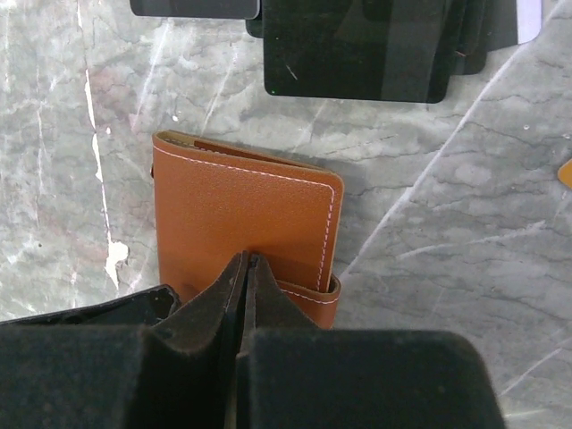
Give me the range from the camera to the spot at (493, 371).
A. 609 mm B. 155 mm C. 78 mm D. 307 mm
B. 155 mm
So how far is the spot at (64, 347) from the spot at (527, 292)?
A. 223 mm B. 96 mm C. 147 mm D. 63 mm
C. 147 mm
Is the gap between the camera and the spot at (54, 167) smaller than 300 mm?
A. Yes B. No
A. Yes
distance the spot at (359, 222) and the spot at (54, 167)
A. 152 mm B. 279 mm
A. 152 mm
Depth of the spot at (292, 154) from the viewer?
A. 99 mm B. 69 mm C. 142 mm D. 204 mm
C. 142 mm
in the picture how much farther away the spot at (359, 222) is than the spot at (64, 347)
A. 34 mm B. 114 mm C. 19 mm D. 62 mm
B. 114 mm
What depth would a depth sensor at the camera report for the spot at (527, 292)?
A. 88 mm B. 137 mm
B. 137 mm
